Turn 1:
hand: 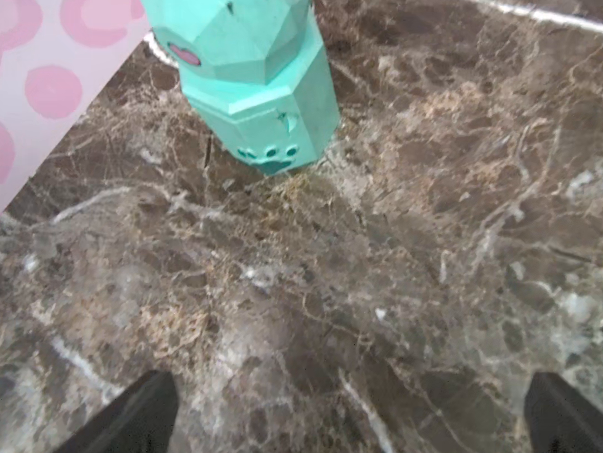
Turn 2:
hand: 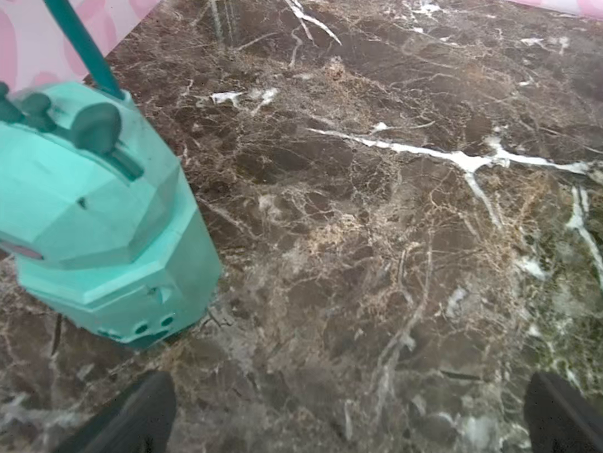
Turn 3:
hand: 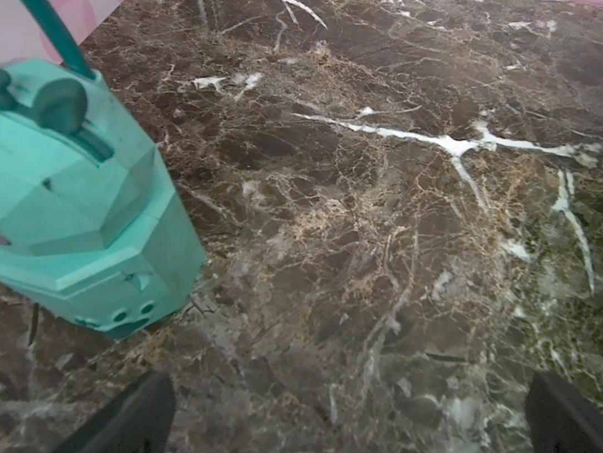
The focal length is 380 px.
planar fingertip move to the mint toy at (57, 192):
7.6 centimeters to the left, then 4.1 centimeters up.
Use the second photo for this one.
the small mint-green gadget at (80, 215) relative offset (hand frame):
7.2 centimeters to the left, then 3.4 centimeters up, then 2.3 centimeters forward.
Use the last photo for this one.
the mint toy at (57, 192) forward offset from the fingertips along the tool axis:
2.3 centimeters.
